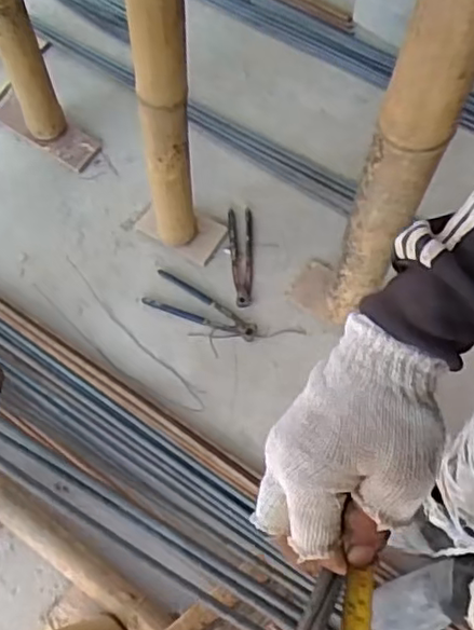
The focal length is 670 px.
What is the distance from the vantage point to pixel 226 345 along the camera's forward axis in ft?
4.52

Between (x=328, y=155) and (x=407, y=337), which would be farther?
(x=328, y=155)

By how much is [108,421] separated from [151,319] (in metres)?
0.22

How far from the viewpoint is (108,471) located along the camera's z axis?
1277mm

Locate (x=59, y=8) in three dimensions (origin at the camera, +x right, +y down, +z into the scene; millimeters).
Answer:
(-418, -725, 1566)

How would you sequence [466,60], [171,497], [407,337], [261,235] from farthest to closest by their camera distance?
[261,235]
[171,497]
[466,60]
[407,337]

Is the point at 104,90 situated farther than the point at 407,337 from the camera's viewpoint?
Yes

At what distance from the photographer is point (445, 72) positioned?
70.0cm

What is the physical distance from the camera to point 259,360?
136.9cm

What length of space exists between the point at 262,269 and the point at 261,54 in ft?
1.70

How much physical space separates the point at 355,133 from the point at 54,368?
0.83m

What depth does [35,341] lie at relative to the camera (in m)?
1.36

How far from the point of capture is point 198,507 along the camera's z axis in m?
1.25

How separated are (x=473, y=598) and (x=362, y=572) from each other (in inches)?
22.80

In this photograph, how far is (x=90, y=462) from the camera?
1282 millimetres

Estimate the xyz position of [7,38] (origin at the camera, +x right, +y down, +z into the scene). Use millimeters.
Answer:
(-413, -497, 1186)

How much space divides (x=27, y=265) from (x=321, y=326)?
2.070 ft

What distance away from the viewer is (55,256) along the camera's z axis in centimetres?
139.9

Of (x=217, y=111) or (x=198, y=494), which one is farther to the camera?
(x=217, y=111)

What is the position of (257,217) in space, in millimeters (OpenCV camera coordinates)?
(44, -211, 1462)

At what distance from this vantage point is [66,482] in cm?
125.9

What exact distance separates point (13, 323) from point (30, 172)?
35.4cm

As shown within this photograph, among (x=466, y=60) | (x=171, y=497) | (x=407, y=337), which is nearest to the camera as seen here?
(x=407, y=337)
